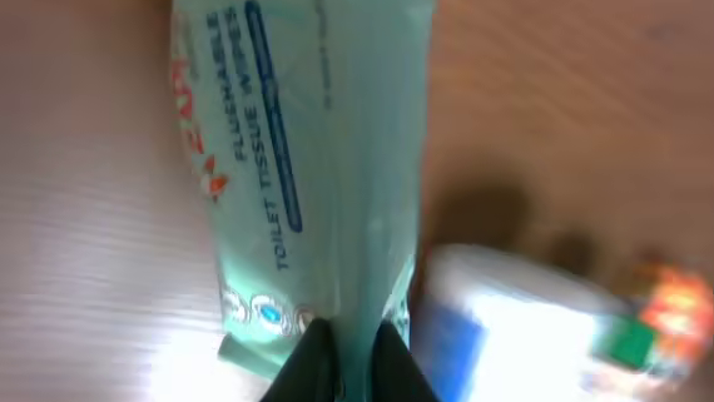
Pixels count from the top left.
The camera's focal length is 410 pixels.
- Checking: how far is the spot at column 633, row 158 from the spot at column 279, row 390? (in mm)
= 291
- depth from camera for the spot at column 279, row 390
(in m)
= 0.06
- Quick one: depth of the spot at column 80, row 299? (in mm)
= 165
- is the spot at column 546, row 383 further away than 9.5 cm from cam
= yes
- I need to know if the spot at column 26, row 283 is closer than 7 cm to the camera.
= no
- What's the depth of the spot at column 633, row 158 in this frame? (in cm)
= 27
